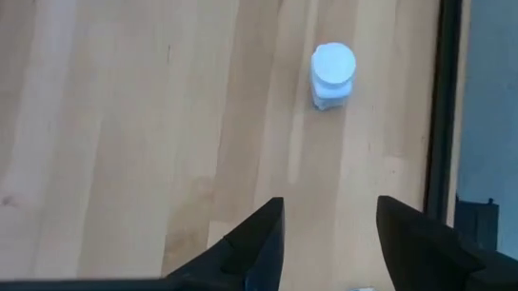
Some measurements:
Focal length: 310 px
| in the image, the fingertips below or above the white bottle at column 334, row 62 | below |
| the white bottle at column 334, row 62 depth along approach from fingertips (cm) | 20 |
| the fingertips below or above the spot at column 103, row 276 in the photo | above |
